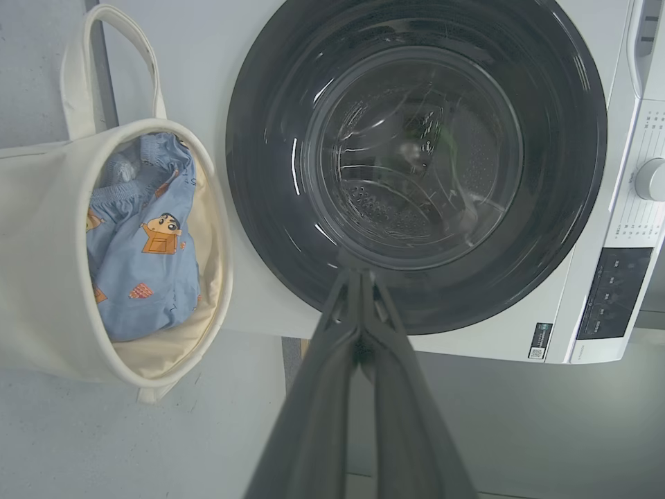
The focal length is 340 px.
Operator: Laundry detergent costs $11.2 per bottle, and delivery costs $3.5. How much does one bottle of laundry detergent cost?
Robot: $11.2 per bottle
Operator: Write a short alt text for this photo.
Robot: A gripper in front of a white washing machine, next to a cream laundry basket.
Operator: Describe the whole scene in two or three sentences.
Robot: A white front-loading washing machine with a dark round door appears turned on its side in the view, with its control panel at the right. A cream fabric basket holding blue clothing with cartoon prints is on the left. A dark gripper reaches in from the bottom of the picture.
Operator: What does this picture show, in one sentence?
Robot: It shows a gripper facing a closed washing machine door, with a soft basket of blue printed clothes beside it.
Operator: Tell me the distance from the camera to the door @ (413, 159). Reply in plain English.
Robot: 0.521m or so.
